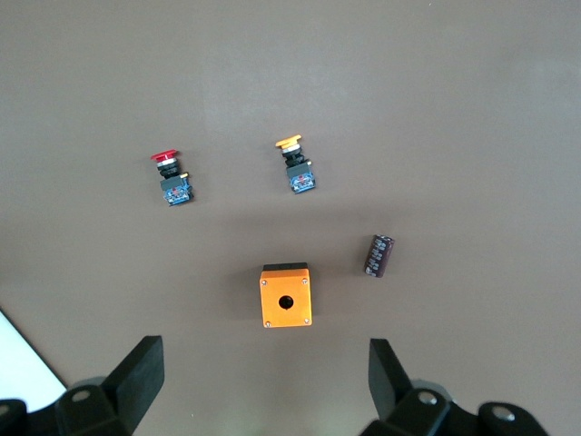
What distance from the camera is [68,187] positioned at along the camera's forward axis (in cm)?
53.9

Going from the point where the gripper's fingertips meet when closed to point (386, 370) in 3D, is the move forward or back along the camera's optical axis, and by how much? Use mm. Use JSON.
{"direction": "back", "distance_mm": 43}

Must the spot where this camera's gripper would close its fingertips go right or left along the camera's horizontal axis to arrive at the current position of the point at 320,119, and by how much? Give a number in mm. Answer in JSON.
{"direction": "right", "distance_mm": 51}

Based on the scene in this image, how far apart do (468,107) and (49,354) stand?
2.594 feet

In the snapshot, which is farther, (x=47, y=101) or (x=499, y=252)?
(x=499, y=252)

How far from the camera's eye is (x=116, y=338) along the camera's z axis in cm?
59.2

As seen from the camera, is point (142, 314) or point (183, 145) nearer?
point (183, 145)

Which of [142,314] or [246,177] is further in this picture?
[142,314]

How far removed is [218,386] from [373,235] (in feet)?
1.231

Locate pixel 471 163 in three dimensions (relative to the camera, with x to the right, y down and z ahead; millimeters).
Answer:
(272, -84, 531)

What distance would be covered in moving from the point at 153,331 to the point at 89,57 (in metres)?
0.434

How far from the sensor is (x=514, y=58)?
1.640 ft

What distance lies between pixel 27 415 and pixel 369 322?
0.538 meters

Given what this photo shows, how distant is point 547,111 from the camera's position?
0.515m

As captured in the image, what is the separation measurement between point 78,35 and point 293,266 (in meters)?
0.457

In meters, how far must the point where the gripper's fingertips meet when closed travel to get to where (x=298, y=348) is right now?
0.461

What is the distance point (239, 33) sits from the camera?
49.4cm

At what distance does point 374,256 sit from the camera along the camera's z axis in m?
0.542

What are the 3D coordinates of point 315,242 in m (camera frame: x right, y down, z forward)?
(0.036, 0.036, 0.557)

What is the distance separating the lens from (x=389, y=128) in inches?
20.49

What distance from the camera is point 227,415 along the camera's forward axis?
24.56 inches

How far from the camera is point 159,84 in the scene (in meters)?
0.508

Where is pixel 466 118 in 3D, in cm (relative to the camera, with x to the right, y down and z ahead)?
(25.7, -14.9, 51.7)

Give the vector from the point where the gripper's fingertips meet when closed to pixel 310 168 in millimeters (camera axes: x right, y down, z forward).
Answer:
(37, -136, 363)

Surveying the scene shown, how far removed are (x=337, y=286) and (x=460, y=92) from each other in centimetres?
34.8
